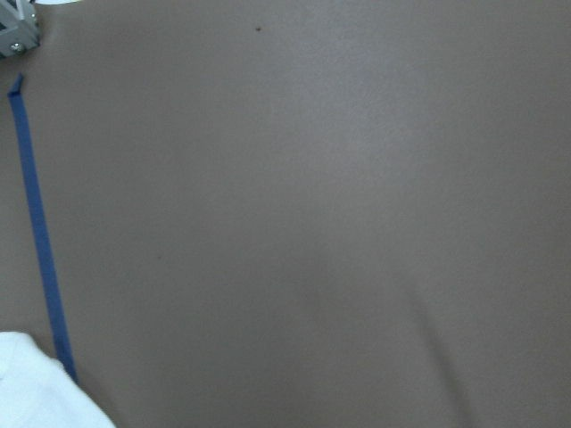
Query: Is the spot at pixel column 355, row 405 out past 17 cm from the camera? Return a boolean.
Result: true
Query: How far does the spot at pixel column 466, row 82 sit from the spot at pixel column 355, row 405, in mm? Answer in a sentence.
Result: The spot at pixel column 355, row 405 and the spot at pixel column 466, row 82 sit about 216 mm from each other.
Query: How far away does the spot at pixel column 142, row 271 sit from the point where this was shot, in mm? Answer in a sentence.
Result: The spot at pixel column 142, row 271 has a depth from the camera of 264 mm.
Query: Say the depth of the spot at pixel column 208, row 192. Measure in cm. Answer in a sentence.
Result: In camera coordinates, the spot at pixel column 208, row 192 has a depth of 27.4 cm.
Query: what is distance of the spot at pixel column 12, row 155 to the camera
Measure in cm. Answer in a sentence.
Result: Along the camera's viewing axis, the spot at pixel column 12, row 155 is 29.6 cm out.
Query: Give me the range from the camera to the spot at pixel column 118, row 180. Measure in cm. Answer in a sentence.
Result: The spot at pixel column 118, row 180 is at a depth of 28.2 cm.
